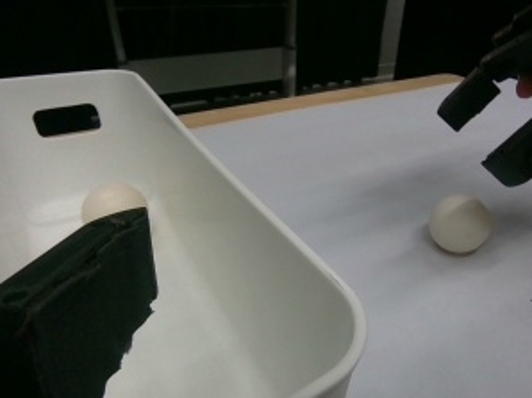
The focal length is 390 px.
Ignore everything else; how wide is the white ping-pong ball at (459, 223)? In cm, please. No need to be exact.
Approximately 4 cm
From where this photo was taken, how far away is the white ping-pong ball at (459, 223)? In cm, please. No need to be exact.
Approximately 25 cm
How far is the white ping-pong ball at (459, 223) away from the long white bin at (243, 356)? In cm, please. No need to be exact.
Approximately 16 cm
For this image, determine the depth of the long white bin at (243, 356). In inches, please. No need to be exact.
Approximately 7 in
